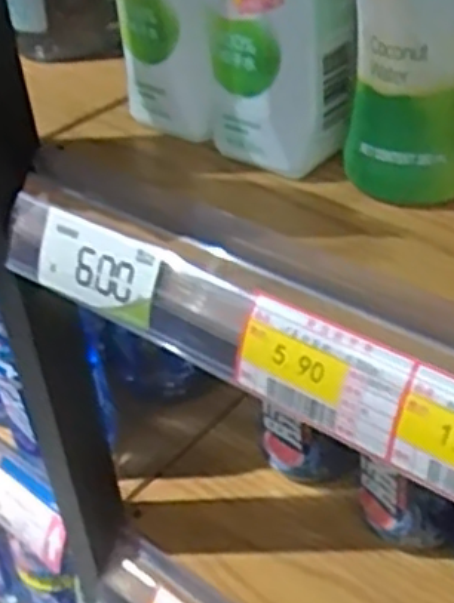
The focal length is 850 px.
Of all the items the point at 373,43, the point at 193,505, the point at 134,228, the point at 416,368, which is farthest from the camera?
the point at 193,505

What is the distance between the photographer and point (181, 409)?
0.650 m

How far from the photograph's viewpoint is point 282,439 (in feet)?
1.857

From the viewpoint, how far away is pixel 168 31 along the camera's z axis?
1.215 ft

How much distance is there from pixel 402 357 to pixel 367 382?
15 mm

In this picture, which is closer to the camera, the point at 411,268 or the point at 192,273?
the point at 411,268

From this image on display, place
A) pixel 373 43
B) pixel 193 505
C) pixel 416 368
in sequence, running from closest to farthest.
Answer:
pixel 416 368, pixel 373 43, pixel 193 505

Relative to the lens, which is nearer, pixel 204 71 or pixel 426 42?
pixel 426 42

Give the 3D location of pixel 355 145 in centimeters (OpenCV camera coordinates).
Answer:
(5.4, -6.5, 35.0)

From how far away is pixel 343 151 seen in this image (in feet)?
1.191

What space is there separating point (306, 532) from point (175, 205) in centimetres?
28.1

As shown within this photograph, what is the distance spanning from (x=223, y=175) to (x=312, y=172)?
0.040 meters

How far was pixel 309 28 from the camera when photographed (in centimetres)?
33.2

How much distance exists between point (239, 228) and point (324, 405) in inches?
3.35

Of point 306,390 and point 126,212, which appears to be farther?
point 126,212

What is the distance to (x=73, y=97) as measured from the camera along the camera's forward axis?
0.452 meters

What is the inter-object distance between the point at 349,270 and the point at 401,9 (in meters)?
0.099

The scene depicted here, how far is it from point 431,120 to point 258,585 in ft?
1.074

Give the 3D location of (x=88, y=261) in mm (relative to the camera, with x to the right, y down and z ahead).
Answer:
(-60, -18, 374)

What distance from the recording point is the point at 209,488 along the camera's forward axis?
1.954 feet

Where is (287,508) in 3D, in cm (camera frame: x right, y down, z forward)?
(4.0, 13.6, 57.5)

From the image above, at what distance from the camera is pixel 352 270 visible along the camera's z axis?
0.315 meters

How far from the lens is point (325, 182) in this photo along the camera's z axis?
1.207ft
